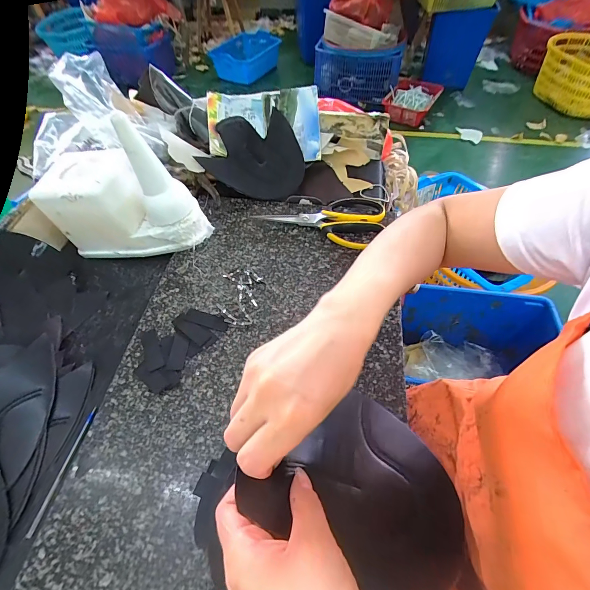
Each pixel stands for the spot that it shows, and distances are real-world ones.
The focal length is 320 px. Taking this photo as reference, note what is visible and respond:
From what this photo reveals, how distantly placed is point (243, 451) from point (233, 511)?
45mm

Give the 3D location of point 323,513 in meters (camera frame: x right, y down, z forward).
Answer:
(0.019, 0.144, 0.215)

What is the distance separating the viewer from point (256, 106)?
618 mm

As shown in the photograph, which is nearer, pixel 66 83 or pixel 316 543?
pixel 316 543

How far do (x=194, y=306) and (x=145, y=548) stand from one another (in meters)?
0.265

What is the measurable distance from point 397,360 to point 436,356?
643mm

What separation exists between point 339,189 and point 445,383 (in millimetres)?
373

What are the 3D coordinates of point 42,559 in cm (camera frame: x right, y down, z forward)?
(-23.1, 24.2, 29.7)

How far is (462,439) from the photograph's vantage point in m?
0.335

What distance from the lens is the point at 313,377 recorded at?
0.694ft

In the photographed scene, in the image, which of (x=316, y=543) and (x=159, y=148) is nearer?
(x=316, y=543)

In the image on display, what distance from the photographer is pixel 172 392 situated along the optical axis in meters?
0.380

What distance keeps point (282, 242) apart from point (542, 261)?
0.334 meters

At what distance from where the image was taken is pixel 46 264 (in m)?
0.464

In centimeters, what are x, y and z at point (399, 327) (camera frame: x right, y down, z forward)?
(13.6, 4.2, 42.3)

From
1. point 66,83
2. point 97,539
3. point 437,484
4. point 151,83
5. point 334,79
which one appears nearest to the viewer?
point 437,484

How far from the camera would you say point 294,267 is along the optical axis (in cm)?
48.1

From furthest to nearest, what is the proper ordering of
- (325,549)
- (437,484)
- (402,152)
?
(402,152)
(437,484)
(325,549)

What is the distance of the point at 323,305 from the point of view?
257 millimetres

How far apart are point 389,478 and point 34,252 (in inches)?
20.83

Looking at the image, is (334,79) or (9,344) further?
(334,79)

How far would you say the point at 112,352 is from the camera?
1.413 feet

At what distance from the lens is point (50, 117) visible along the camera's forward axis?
1.808ft
